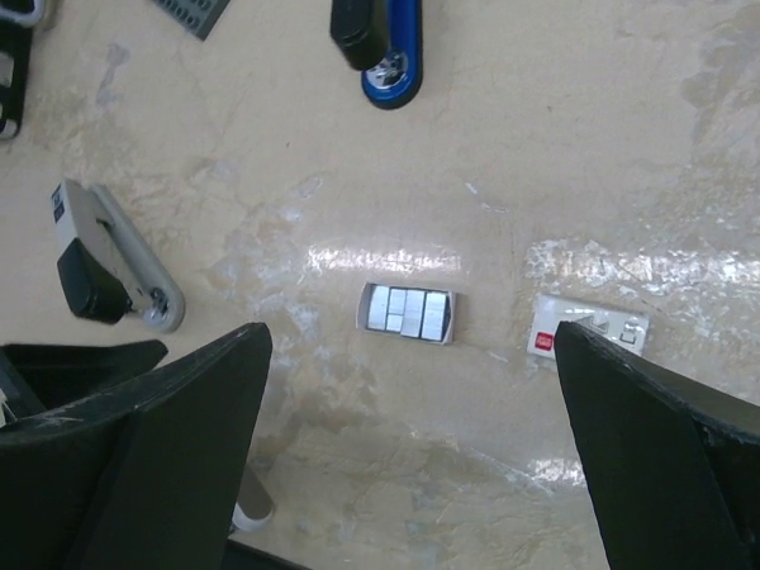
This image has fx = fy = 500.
Looking at the image, does the stapler at (114, 278) sit to the right of the end effector?
Answer: Nope
How much more forward travel do the fingers need to be level with the stapler at (114, 278)? Tell me briefly.
Answer: Looks like 129 millimeters.
